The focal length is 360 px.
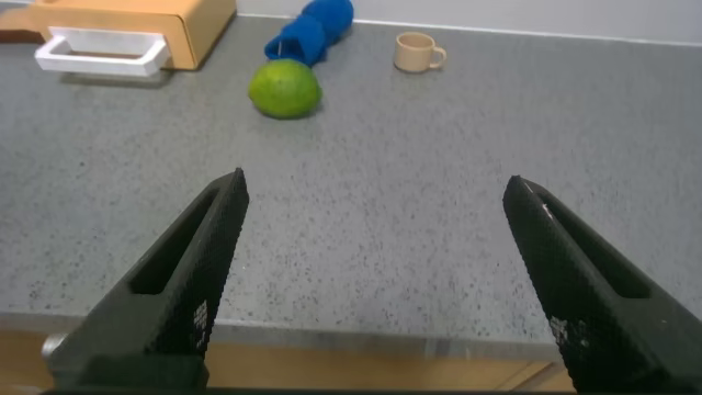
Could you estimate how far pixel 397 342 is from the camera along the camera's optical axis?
0.865 ft

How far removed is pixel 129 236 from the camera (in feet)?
1.02

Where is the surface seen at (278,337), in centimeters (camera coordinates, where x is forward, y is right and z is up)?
(26.7, -5.3, -10.2)

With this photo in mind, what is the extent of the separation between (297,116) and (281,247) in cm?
19.1

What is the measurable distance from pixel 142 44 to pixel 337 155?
0.31 metres

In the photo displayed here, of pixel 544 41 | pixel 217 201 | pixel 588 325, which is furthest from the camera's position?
pixel 544 41

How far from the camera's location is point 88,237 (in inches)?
12.12

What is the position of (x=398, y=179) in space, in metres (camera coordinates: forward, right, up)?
(0.369, 0.052, 0.023)

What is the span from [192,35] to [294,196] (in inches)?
11.36

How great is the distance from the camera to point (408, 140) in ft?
1.35

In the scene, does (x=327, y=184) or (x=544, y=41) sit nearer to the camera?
(x=327, y=184)

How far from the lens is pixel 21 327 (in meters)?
0.27

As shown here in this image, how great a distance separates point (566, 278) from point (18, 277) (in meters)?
0.37

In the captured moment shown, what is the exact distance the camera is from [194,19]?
470mm

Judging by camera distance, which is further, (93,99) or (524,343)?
(93,99)

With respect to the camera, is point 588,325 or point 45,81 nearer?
point 588,325

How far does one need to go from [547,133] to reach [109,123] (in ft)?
1.72

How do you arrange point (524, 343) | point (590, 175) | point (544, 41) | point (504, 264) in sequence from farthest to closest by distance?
point (544, 41), point (590, 175), point (504, 264), point (524, 343)

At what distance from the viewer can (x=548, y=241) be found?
0.10 meters

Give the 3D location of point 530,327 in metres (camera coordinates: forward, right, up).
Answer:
(0.267, 0.137, -0.095)

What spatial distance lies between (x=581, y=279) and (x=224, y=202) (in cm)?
9.2

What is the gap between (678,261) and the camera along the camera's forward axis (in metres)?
0.31

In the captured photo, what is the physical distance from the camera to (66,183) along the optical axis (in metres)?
0.35
